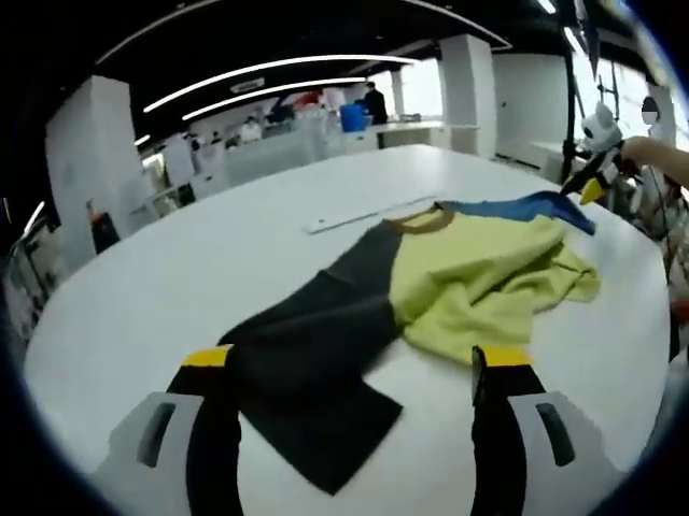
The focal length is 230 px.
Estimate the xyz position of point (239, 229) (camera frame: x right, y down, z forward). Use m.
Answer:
(-0.244, -0.050, 0.444)

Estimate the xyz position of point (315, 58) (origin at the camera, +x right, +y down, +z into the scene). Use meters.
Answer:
(-0.839, -4.281, 3.620)

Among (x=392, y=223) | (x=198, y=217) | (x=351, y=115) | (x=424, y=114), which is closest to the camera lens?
(x=392, y=223)

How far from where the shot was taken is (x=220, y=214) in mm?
559

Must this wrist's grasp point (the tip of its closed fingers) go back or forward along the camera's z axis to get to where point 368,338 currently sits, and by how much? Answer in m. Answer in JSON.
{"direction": "forward", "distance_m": 0.057}

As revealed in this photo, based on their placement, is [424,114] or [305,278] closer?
[305,278]

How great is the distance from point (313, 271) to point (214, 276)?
0.547ft

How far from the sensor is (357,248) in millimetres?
317

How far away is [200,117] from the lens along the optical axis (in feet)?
13.997

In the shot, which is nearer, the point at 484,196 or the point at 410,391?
the point at 410,391

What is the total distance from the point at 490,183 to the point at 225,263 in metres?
0.628

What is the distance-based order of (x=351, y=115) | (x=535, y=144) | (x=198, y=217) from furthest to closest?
(x=351, y=115) > (x=535, y=144) > (x=198, y=217)

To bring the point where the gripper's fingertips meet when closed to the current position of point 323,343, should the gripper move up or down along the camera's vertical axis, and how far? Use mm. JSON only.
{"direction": "down", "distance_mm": 25}

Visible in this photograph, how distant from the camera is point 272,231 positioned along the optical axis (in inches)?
16.12

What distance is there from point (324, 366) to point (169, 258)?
1.504 ft

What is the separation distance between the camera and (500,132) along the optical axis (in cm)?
361.9

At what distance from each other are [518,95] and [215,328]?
5263 mm

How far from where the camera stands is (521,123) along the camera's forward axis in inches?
119.29

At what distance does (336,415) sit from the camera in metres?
0.135

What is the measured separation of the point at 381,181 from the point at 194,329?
52.4cm

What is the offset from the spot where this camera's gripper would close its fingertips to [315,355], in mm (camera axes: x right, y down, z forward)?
(-28, 32, 46)

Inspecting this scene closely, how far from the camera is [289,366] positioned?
161mm

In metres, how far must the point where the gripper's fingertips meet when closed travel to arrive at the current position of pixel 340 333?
0.067

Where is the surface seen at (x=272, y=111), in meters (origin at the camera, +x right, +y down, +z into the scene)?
(-2.165, -3.786, 4.977)

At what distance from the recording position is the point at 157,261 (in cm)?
38.8

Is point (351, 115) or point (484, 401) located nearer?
point (484, 401)

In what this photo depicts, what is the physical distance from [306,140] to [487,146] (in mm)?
4034
